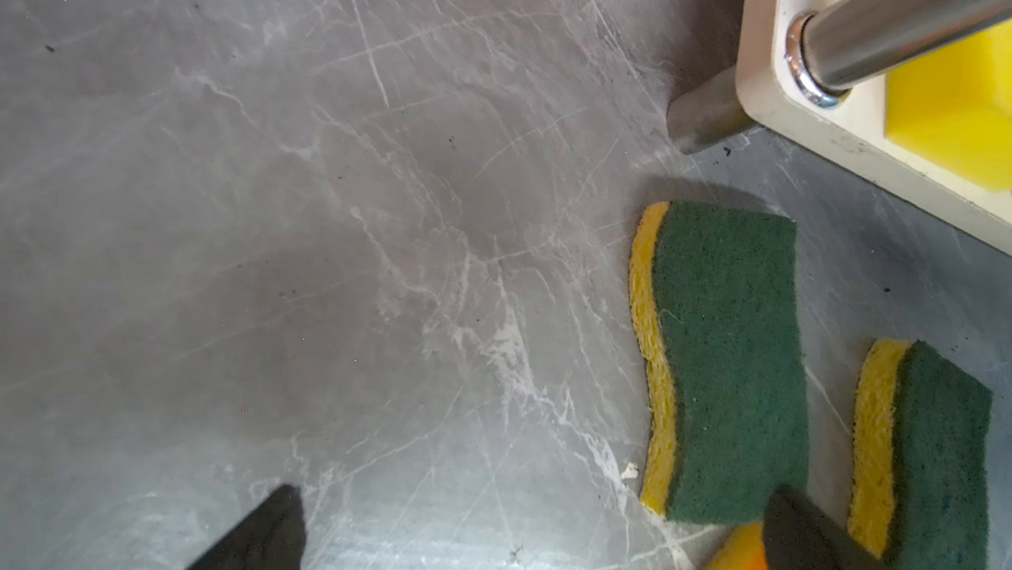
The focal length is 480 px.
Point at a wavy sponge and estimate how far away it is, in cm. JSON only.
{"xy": [920, 486], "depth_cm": 22.0}
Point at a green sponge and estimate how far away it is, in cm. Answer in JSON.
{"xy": [711, 266], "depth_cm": 18.6}
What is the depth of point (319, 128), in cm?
15.7
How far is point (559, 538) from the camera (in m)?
0.174
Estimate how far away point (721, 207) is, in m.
0.192
